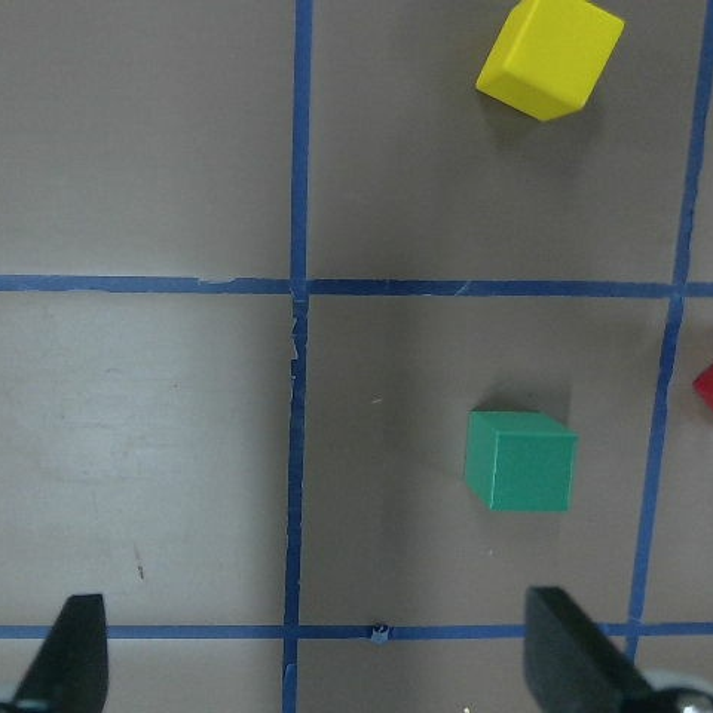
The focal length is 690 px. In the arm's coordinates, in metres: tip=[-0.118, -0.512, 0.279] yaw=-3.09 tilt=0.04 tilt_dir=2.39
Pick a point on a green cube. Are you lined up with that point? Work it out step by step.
Green cube: pixel (522, 453)
Spot straight below the gripper: (266, 385)
Error right in the picture ~ 0.147 m
Error up in the picture ~ -0.036 m
Picture right, in the arm's axes = (cos(yaw), sin(yaw)) = (cos(-3.09), sin(-3.09)) = (-0.999, -0.052)
Picture up, in the arm's axes = (-sin(yaw), cos(yaw)) = (0.052, -0.999)
Move = error right * picture right + error up * picture up = 0.147 * (-0.999, -0.052) + (-0.036) * (0.052, -0.999) = (-0.149, 0.028) m
Target = tip + move = (-0.118, -0.512) + (-0.149, 0.028) = (-0.267, -0.484) m
Length of the move = sqrt((-0.149)**2 + 0.028**2) = 0.152 m
Lined up (within 0.02 m)? 0.152 >= 0.02, so no
